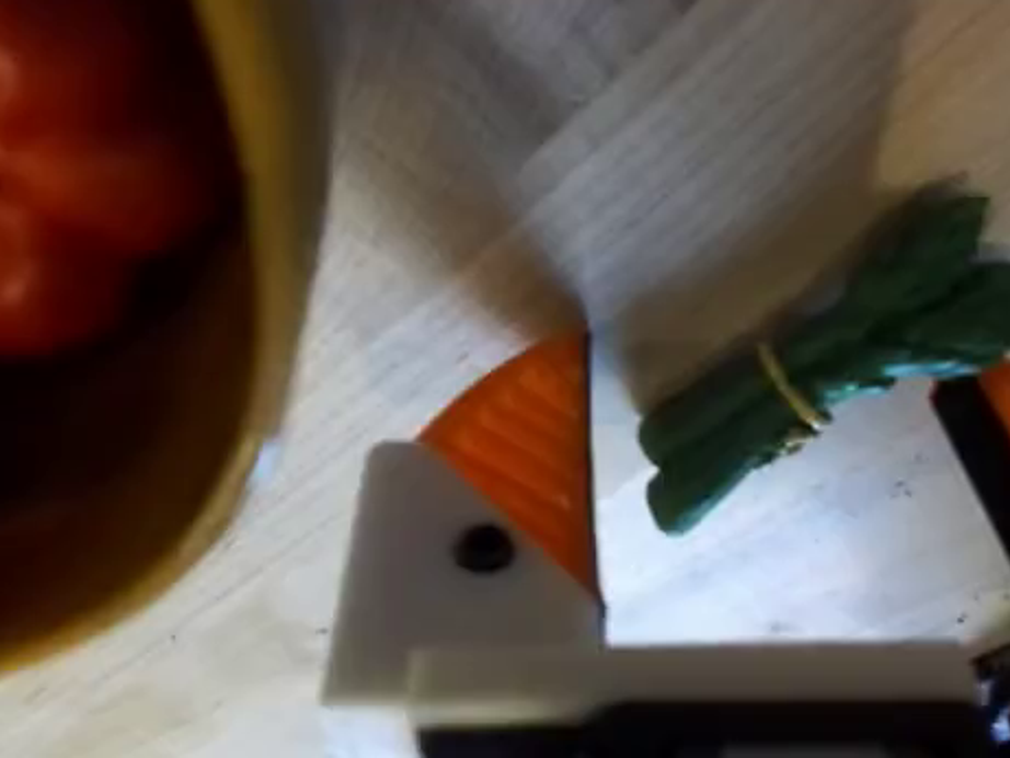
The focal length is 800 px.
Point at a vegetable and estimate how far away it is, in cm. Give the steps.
Location: (936, 309)
Opposite edges: (649, 497), (981, 261)
Apparent span = √((981 − 649)² + (497 − 261)²) = 407 px
Real span ≈ 9.1 cm
Distance from the camera = focal length × real span / apparent span = 800 × 9.1 / 407 = 17.9 cm
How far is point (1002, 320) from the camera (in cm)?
16.4
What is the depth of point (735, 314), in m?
0.190
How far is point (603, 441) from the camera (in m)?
0.214
